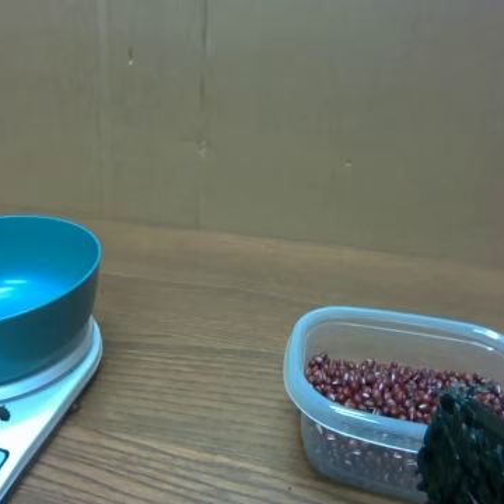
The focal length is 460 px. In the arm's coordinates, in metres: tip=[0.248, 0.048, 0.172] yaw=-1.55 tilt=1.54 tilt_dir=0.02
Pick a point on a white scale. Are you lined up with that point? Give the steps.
White scale: pixel (38, 398)
Going straight down, the gripper lands: below the picture
Gap right in the picture ≈ -0.118 m
Gap up in the picture ≈ 0.166 m
Picture right, in the arm's axes = (cos(yaw), sin(yaw)) = (cos(-1.55), sin(-1.55)) = (0.021, -1.000)
Picture up, in the arm's axes = (-sin(yaw), cos(yaw)) = (1.000, 0.021)
Move = gap right × picture right + gap up × picture up = -0.118 × (0.021, -1.000) + 0.166 × (1.000, 0.021) = (0.164, 0.121) m
Goal = tip + move = (0.248, 0.048) + (0.164, 0.121) = (0.412, 0.169) m
Distance to move = √(0.164² + 0.121²) = 0.204 m
Lined up (within 0.02 m)? 0.204 ≥ 0.02, so no
